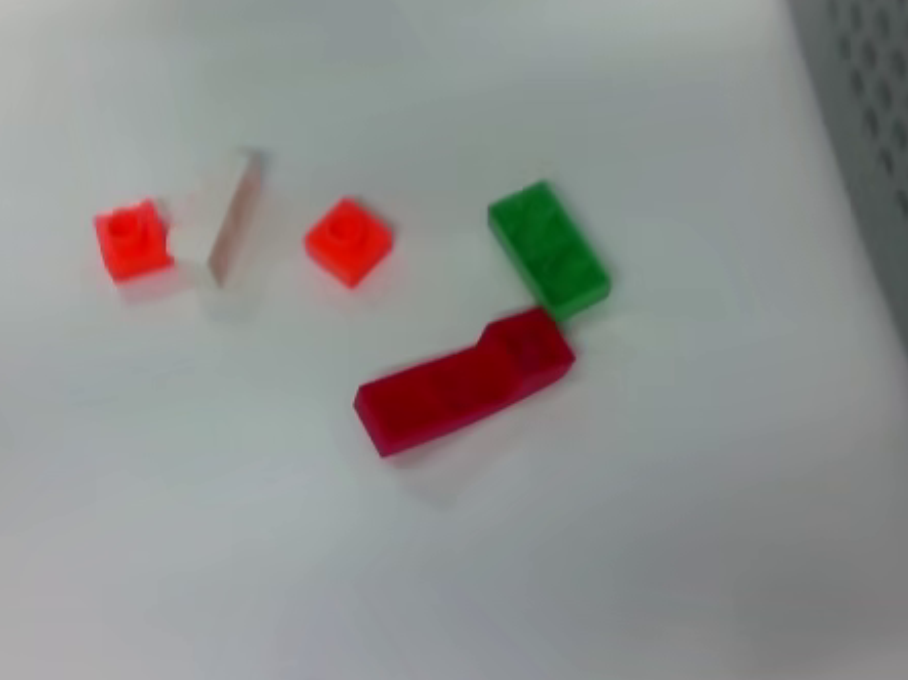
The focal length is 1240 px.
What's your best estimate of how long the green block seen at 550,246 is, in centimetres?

It's 3.3 cm long.

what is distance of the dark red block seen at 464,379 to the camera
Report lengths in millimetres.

Approximately 276 mm.

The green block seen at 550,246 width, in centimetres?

About 1.7 cm, judging by the image.

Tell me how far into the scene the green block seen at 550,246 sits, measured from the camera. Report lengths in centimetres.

It's about 28.8 cm away.

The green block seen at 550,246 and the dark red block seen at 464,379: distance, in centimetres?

About 3.9 cm apart.

